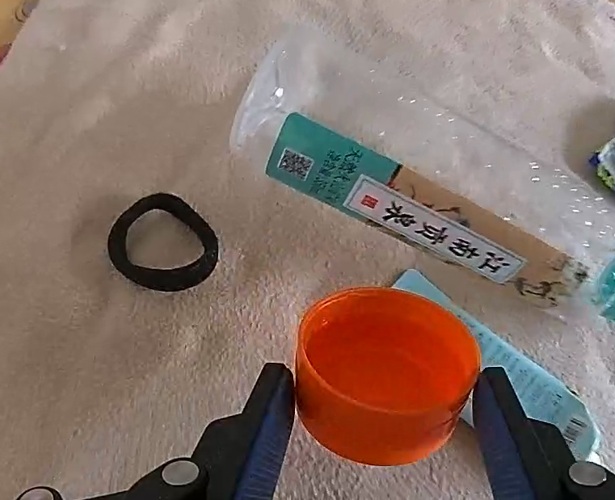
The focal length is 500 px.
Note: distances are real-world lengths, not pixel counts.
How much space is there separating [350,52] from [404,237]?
4.72 inches

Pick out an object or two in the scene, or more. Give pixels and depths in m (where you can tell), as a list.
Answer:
- black hair tie (165, 244)
- beige blanket (96, 82): 0.204 m
- empty clear bottle (444, 199)
- teal packet (528, 381): 0.169 m
- orange cap (387, 381): 0.126 m

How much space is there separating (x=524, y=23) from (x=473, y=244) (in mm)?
223

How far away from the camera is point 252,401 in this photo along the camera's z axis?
0.103m

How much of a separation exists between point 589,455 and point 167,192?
0.615 ft

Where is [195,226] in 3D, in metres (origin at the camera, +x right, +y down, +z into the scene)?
(-0.040, -0.008, 0.175)

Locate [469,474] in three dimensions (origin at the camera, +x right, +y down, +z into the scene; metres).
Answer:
(0.056, 0.082, 0.160)

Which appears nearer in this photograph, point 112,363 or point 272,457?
point 272,457

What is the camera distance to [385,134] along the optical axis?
0.153 metres

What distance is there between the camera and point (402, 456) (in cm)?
11.4

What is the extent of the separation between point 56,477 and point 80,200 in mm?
100

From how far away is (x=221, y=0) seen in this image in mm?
241

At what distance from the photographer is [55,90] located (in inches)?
7.82

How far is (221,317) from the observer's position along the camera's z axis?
170 mm

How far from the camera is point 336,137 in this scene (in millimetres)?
152

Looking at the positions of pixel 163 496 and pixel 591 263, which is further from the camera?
pixel 591 263

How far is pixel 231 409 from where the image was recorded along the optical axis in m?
0.157

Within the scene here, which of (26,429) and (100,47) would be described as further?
(100,47)
